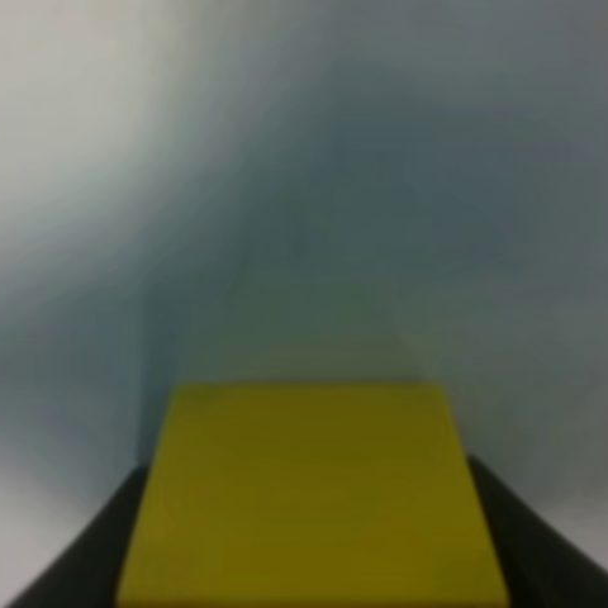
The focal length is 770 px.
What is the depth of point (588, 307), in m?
0.112
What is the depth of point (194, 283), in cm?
11.0
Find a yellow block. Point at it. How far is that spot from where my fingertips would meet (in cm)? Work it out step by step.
Where the fingertips would meet: pixel (288, 497), depth: about 12.0 cm
Yellow block: pixel (308, 495), depth: about 9.2 cm
Ahead = object depth - fingertip depth = 9.2 - 12.0 = -2.8 cm
Right of the fingertips: about 0.2 cm
Down from the fingertips: about -0.7 cm
Distance = sqrt(ahead^2 + right^2 + down^2) = sqrt((-2.8)^2 + 0.2^2 + (-0.7)^2) = 2.9 cm
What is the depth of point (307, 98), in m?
0.099
